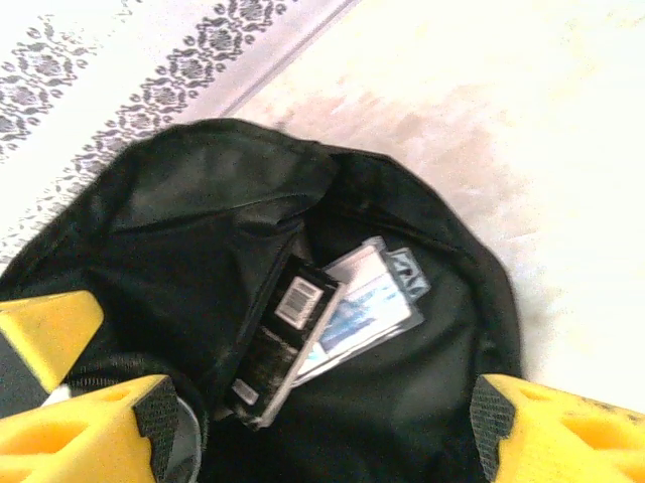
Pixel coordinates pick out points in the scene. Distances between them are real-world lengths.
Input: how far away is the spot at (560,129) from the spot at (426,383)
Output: They're about 24.0 centimeters apart.
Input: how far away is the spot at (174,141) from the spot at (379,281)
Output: They're about 21.1 centimeters apart.
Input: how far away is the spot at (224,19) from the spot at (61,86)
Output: They're about 23.6 centimeters apart.
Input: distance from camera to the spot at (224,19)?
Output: Maybe 52.3 centimeters.
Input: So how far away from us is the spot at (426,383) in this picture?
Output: 31.2 centimeters, roughly.
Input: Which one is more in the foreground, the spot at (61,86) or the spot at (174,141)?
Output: The spot at (174,141) sits closer.
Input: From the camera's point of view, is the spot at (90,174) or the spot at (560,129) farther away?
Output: The farther one is the spot at (90,174).
